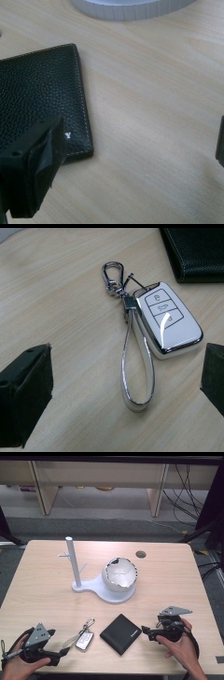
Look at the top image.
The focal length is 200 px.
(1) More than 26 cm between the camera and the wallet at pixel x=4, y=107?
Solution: no
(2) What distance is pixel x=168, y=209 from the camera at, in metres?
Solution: 0.112 m
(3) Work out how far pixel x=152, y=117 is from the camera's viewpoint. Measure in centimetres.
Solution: 14.0 cm
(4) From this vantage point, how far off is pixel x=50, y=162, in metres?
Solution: 0.080 m
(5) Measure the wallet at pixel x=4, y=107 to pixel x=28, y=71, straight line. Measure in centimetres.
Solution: 3.5 cm
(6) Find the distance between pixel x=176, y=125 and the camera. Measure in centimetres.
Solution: 13.3 cm
